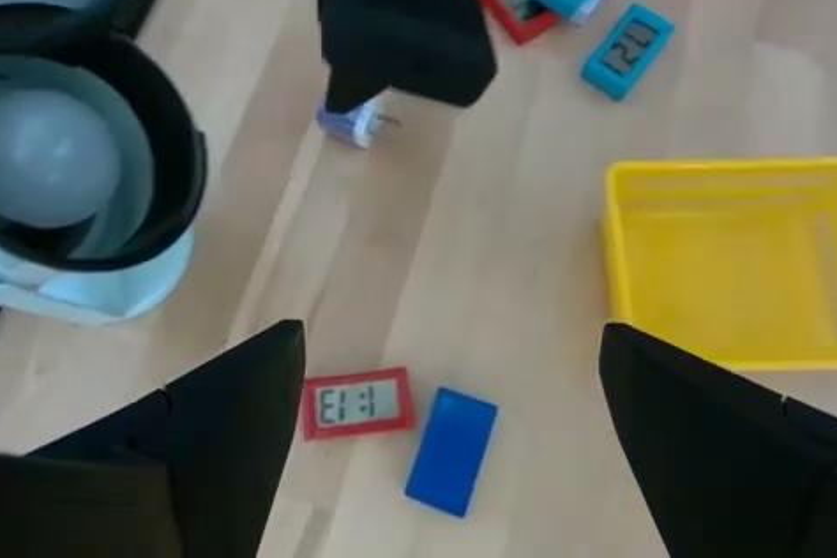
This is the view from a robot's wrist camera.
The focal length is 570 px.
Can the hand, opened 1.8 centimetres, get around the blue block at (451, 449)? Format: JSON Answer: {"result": false}
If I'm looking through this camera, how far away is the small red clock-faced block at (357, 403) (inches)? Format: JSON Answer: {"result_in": 12.8}
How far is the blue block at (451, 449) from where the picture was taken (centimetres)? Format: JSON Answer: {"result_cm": 31.2}
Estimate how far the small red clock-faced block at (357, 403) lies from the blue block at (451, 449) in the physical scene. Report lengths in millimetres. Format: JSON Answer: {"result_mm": 58}
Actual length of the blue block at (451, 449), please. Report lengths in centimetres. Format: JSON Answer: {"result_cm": 6.1}
